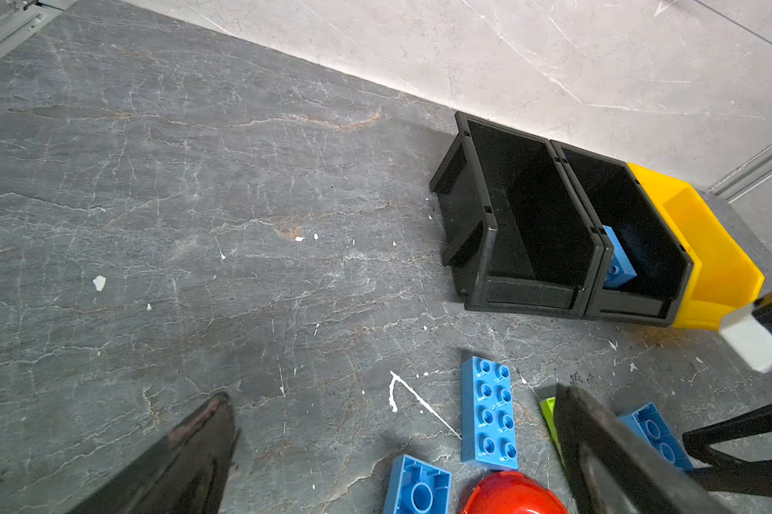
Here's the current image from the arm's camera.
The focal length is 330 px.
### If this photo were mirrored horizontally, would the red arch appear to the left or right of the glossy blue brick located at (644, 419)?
Right

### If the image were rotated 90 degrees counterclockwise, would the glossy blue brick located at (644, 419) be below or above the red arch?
Above

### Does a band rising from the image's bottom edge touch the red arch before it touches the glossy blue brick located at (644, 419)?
Yes

